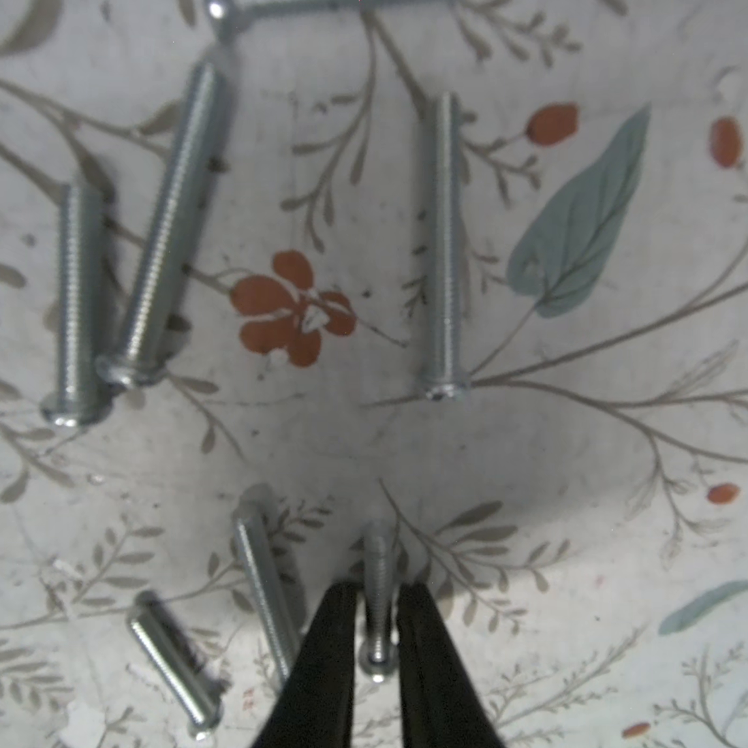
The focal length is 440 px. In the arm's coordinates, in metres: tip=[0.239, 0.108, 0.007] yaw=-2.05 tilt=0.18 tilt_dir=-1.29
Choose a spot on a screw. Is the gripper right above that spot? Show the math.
Screw: pixel (128, 368)
Where the gripper would land: (384, 606)
Gap right in the picture ≈ -0.042 m
Gap up in the picture ≈ 0.055 m
Picture right, in the arm's axes = (cos(yaw), sin(yaw)) = (cos(-2.05), sin(-2.05)) = (-0.461, -0.887)
Picture up, in the arm's axes = (-sin(yaw), cos(yaw)) = (0.887, -0.461)
Move = gap right * picture right + gap up * picture up = -0.042 * (-0.461, -0.887) + 0.055 * (0.887, -0.461) = (0.068, 0.012) m
Goal = tip + move = (0.239, 0.108) + (0.068, 0.012) = (0.307, 0.120) m
Length of the move = sqrt(0.068^2 + 0.012^2) = 0.069 m
Lined up (within 0.02 m)? 0.069 >= 0.02, so no
